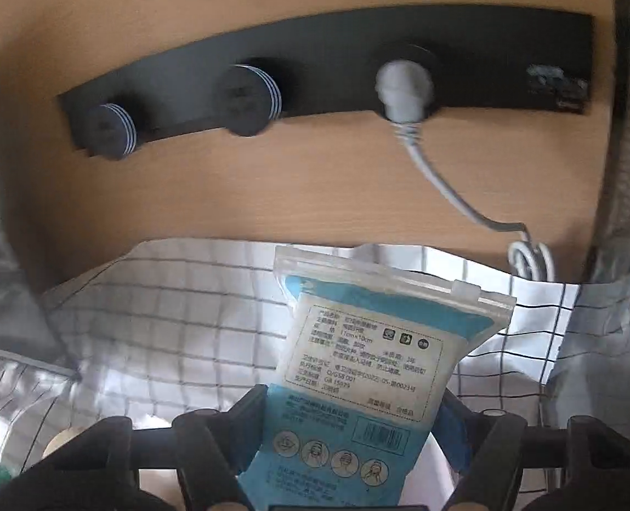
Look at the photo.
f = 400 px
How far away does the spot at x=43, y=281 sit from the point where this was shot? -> Somewhere near 524 mm.
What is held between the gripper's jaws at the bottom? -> a blue and white zip-top plastic package
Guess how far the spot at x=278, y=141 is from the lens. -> Its depth is about 337 mm.
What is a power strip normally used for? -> supplying electricity to several devices
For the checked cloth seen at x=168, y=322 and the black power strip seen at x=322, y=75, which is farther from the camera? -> It would be the checked cloth.
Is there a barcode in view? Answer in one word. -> Yes
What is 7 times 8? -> 56
